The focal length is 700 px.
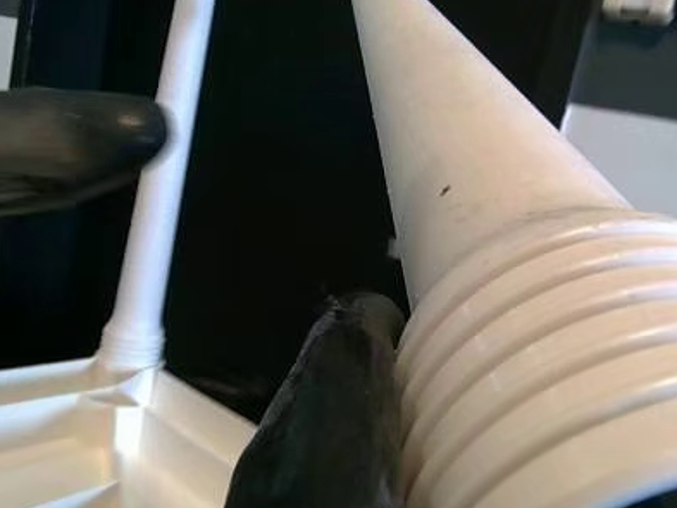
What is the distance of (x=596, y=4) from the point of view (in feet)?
2.06

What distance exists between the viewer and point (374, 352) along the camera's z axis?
72mm

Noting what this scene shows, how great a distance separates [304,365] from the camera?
7.2cm

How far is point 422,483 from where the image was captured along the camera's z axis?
6.4 cm

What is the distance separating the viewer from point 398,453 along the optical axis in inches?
2.47

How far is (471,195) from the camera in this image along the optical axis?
9.2 cm

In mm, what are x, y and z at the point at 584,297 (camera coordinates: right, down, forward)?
(22, 4, 62)

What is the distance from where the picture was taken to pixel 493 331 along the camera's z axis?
6.6 centimetres

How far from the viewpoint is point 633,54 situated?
64.5 centimetres

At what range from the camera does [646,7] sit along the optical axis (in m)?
0.63

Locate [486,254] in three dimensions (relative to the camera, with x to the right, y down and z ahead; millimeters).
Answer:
(16, 0, 74)
